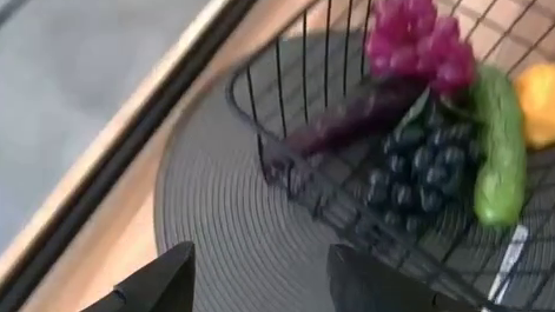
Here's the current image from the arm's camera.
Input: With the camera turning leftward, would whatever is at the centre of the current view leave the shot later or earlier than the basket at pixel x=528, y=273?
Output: later
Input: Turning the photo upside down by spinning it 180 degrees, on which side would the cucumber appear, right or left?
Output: left
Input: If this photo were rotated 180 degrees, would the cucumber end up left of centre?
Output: yes
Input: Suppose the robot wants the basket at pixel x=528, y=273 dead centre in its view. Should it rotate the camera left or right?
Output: right
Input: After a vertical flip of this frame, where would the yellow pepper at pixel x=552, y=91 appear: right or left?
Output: right
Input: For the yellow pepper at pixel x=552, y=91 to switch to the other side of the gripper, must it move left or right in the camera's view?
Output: left
